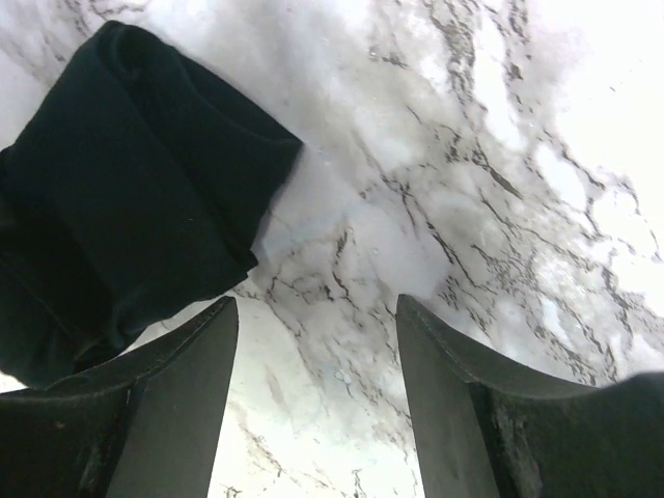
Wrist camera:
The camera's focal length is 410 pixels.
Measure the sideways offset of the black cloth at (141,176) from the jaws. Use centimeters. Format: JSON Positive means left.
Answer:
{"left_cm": 6.3}
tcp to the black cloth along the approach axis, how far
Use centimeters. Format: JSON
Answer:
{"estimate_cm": 3.3}
